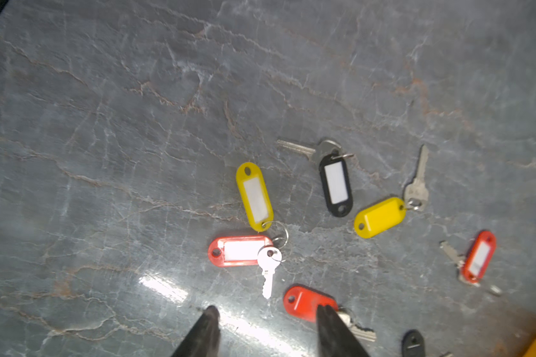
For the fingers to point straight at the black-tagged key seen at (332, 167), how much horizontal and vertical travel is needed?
2.0 in right and 1.1 in up should do it.

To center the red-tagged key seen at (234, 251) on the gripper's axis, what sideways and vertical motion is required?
To line the gripper up with the red-tagged key seen at (234, 251) in its own frame, it should move 1.0 in left and 0.8 in down.

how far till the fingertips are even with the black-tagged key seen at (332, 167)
Close to 3.8 in.

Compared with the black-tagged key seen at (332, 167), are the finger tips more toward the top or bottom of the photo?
The finger tips are closer to the bottom edge than the black-tagged key seen at (332, 167).

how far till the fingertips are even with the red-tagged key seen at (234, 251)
Roughly 2.5 in ahead of the tips.

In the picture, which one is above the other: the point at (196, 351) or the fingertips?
In the picture, the fingertips are above the point at (196, 351).

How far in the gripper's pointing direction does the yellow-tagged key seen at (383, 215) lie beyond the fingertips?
3.5 in.

